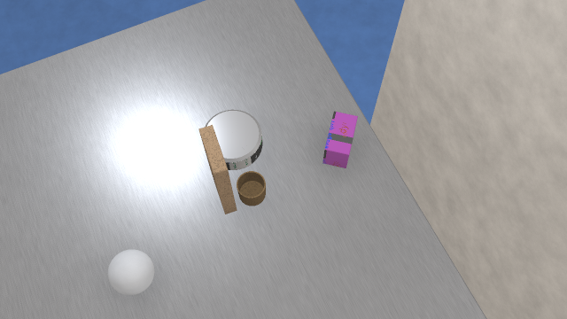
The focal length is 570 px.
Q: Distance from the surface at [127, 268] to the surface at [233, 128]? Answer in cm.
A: 24.1
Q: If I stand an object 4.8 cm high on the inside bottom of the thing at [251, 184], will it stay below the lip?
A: No
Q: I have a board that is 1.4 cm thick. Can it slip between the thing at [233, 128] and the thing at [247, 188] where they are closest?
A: Yes
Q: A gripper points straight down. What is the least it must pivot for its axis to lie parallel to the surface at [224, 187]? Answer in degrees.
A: 0
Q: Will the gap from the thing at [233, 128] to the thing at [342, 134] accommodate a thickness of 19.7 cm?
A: No
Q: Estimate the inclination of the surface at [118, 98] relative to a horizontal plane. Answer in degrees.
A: 0
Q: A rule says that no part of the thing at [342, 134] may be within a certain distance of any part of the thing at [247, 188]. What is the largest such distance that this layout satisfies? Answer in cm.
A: 9.1
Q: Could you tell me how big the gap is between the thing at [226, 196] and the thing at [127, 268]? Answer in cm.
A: 11.5
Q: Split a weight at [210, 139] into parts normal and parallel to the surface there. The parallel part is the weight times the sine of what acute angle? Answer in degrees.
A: 0
